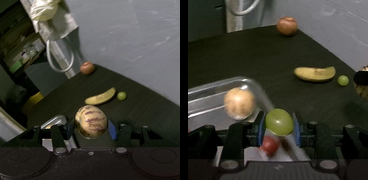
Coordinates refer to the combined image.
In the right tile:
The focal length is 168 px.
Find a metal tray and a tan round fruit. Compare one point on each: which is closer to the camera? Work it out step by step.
Metal tray: pixel (202, 90), depth: about 30.8 cm
Tan round fruit: pixel (238, 103), depth: about 26.2 cm
Depths: 26.2 < 30.8
Closer: tan round fruit
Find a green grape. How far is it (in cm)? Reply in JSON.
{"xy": [277, 120], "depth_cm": 13.6}
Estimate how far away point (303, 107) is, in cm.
32.9
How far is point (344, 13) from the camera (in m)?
0.43
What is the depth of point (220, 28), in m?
1.18
